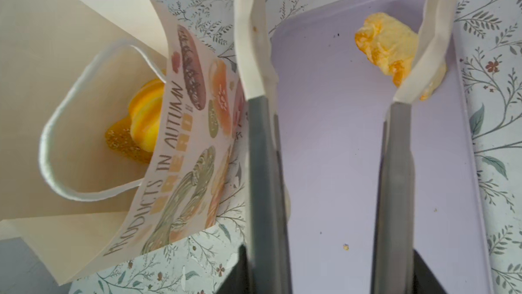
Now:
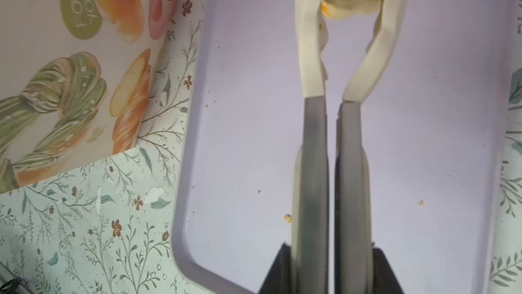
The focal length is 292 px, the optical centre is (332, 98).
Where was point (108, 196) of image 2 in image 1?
[193, 272]
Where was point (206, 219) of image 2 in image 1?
hidden
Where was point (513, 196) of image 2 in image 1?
[490, 192]
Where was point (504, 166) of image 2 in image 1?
[480, 174]
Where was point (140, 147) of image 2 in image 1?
[219, 223]
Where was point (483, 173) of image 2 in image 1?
[469, 180]
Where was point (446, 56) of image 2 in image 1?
[430, 114]
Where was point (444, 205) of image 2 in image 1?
[450, 208]
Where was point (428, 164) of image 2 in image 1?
[434, 183]
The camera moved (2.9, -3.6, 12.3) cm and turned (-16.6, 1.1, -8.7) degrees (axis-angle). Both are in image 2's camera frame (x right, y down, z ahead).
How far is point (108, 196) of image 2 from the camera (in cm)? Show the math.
In image 1: (193, 272)
Lens distortion: small, but non-square pixels can throw off triangulation
Estimated depth ~ 34.6 cm
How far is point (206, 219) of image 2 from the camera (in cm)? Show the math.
In image 1: hidden, so can't triangulate
Estimated depth ~ 27.8 cm
